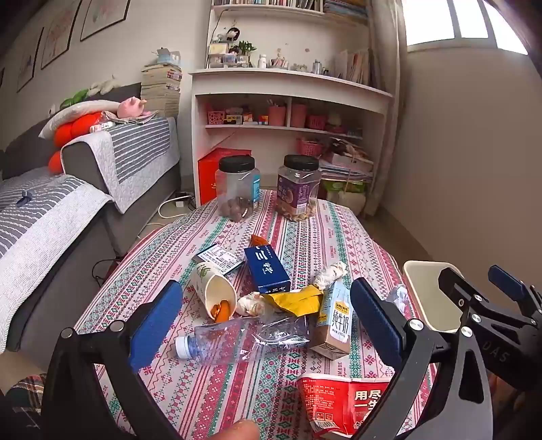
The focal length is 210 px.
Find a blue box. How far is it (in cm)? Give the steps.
Pixel: (266, 269)
Endpoints: (250, 275), (283, 265)
Span in pixels = √((283 − 250)² + (275 − 265)²) = 34 px
Physical span ≈ 6.1 cm
Depth = focal length × physical span ÷ span in pixels = 210 × 6.1 ÷ 34 = 37.7 cm
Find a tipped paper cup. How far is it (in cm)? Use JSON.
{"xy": [213, 291], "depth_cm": 28.7}
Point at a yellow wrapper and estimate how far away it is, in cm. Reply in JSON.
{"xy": [295, 300], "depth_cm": 28.3}
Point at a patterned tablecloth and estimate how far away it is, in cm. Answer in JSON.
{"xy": [291, 237], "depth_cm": 50.7}
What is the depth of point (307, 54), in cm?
101.2
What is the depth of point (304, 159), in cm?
52.3
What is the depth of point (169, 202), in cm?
115.9
